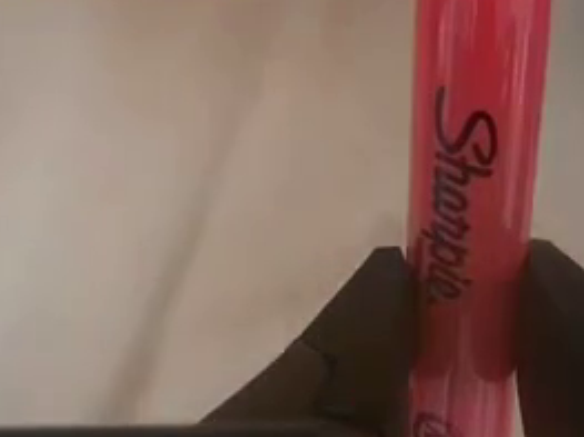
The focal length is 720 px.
> I'd like the distance from the camera to pixel 223,78. Measure in cm.
19.5 cm.
> What is the Euclidean distance between pixel 158,402 and pixel 296,74, in cm?
11.2 cm.
> Estimate depth: pixel 478,347. Measure in cm.
9.2 cm.
> Figure out whether pixel 158,402 or pixel 296,27 is nearer the camera.
Pixel 296,27.
> Looking at this photo, what's the depth of pixel 329,285, in cm?
21.5 cm.
> In this picture, how far from the camera is pixel 296,74, in cm?
19.2 cm.
